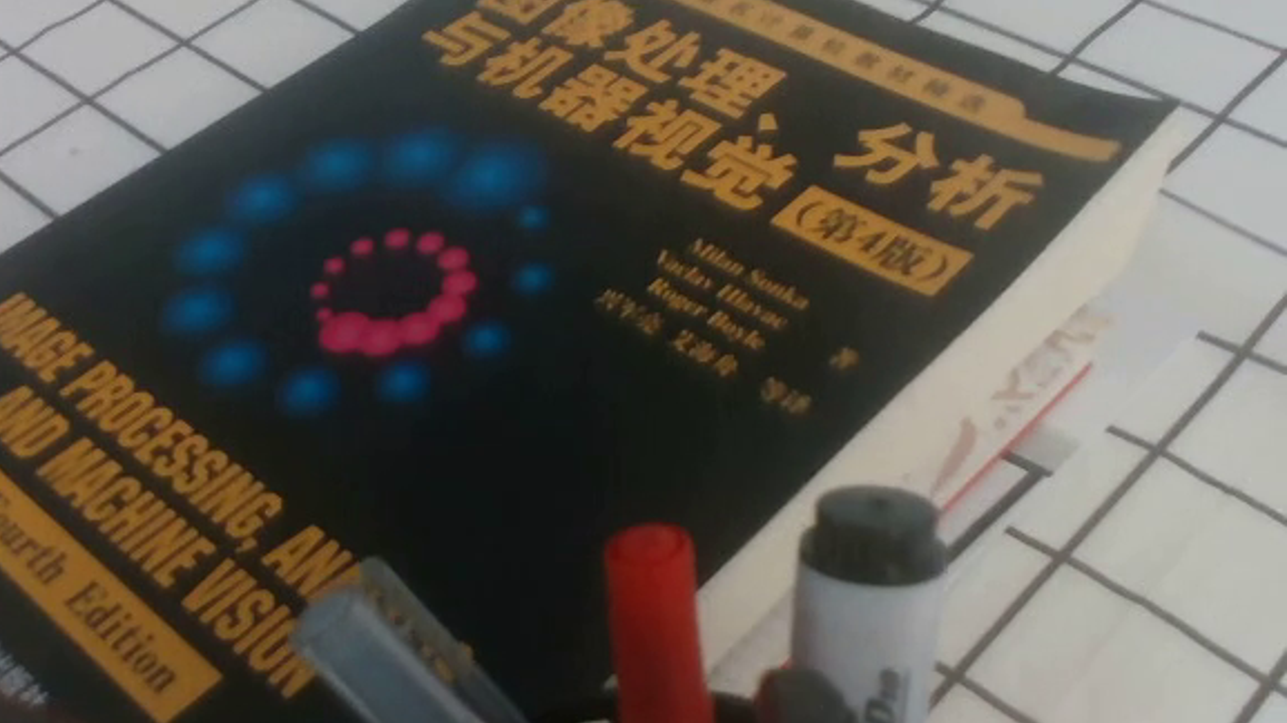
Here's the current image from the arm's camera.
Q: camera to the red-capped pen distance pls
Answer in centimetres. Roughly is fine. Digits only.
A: 14
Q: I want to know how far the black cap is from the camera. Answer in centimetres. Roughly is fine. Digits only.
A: 14
